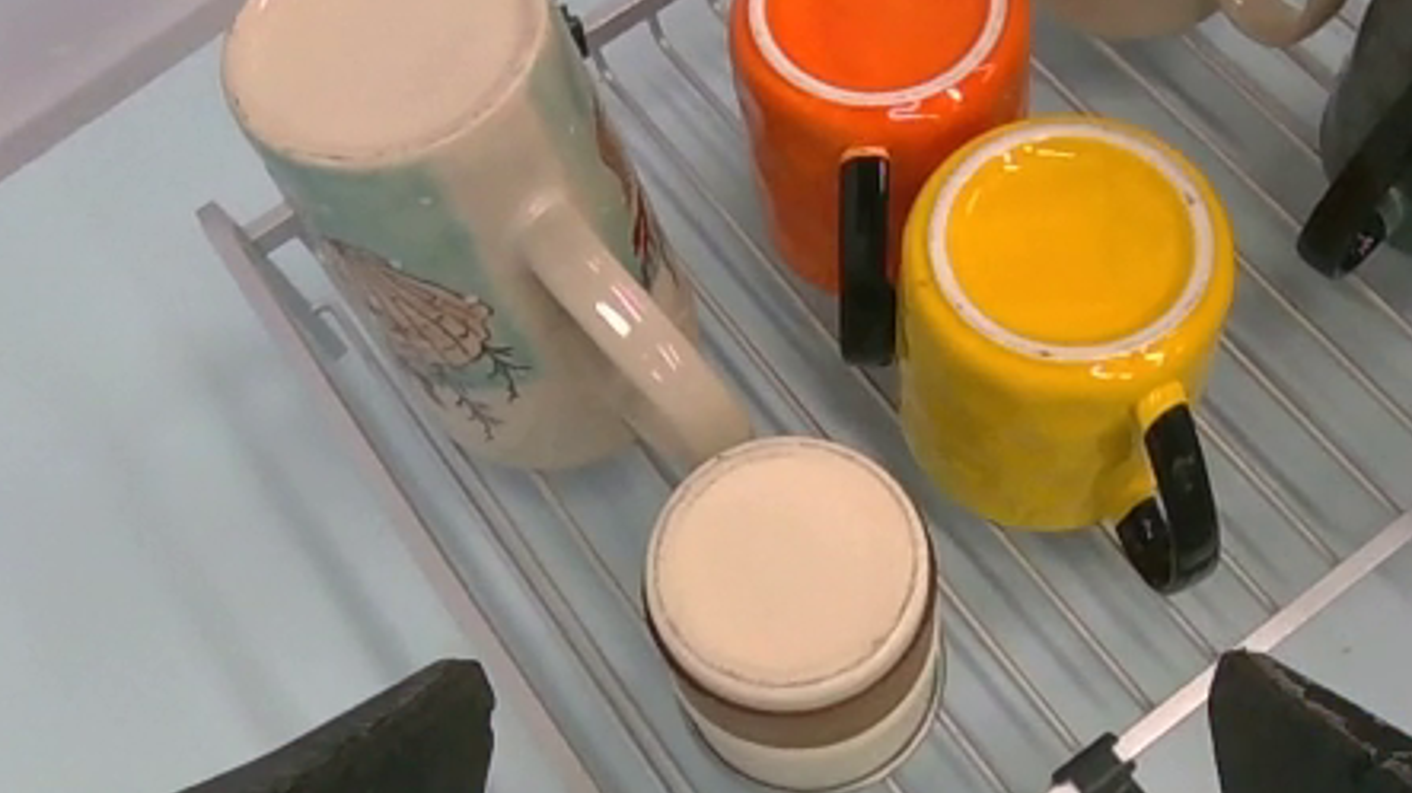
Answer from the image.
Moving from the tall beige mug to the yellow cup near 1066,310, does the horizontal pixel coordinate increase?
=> yes
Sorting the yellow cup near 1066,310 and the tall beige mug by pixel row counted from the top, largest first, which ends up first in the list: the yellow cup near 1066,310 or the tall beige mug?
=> the yellow cup
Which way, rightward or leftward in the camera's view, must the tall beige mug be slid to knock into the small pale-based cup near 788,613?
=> rightward
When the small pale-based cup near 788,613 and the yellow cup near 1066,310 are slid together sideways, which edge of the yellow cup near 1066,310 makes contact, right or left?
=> left
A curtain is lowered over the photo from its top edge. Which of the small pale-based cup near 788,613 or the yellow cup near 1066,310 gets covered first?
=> the yellow cup
